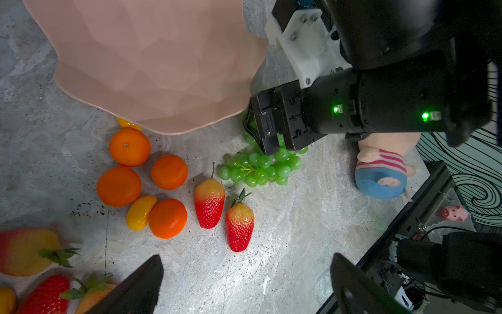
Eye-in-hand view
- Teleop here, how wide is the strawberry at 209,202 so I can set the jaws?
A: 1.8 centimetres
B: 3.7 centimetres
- B: 3.7 centimetres
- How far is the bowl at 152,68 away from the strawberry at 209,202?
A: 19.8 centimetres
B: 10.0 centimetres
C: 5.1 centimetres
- A: 19.8 centimetres
